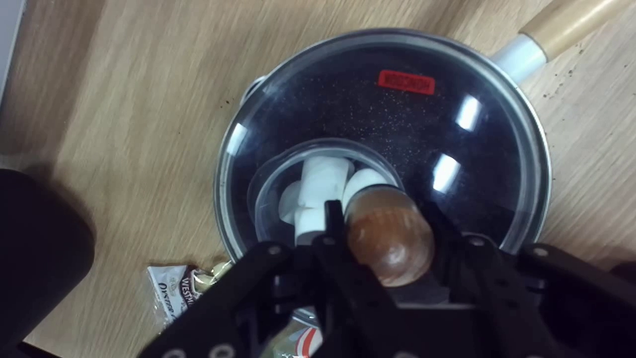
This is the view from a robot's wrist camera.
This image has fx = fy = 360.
**Is the brown wooden knob at a shallower depth than the point at (x=514, y=239)? Yes or no?**
yes

**please estimate depth for the point at (x=288, y=295)
[centimeters]**
11.7

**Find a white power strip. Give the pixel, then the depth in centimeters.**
can't see any white power strip

**Camera distance of the point at (x=482, y=255)? [centimeters]**
11.7

